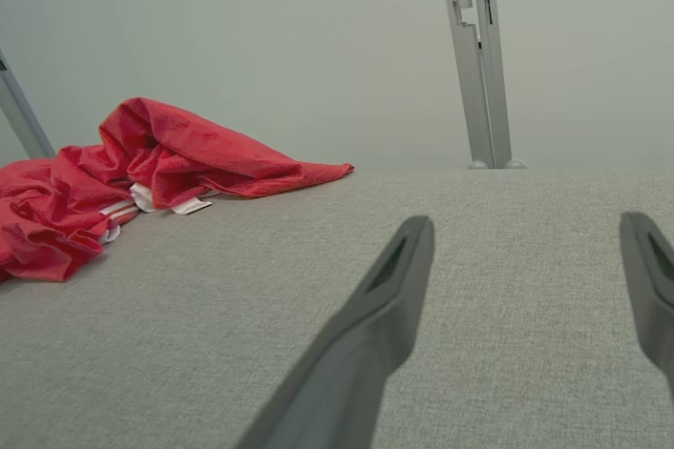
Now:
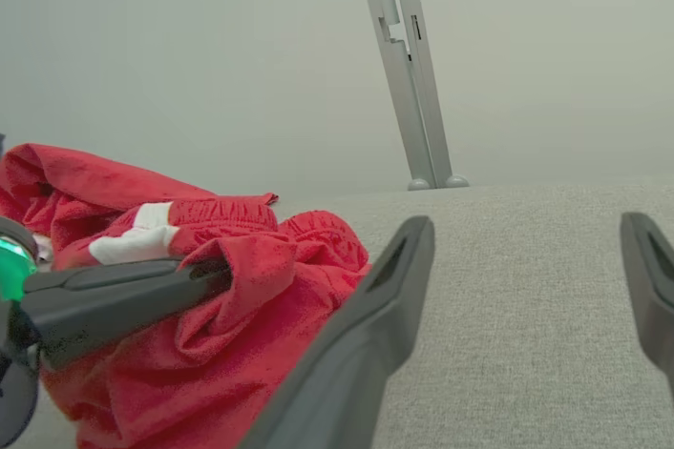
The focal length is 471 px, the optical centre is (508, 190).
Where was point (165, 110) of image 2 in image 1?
[246, 81]
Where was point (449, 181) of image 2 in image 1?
[507, 164]
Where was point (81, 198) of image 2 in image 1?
[182, 153]
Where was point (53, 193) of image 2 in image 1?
[157, 146]
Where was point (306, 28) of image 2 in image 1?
[383, 9]
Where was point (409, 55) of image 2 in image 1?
[479, 42]
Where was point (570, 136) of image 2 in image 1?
[632, 128]
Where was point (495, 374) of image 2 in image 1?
[573, 336]
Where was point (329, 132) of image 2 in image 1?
[397, 110]
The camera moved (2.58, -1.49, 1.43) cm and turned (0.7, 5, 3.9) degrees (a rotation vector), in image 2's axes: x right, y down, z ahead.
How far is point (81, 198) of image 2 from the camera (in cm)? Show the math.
Match in image 1: (182, 153)
Lens distortion: too large to triangulate
Depth ≈ 42.1 cm
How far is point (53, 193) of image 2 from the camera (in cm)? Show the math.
Match in image 1: (157, 146)
Lens distortion: too large to triangulate
Depth ≈ 43.5 cm
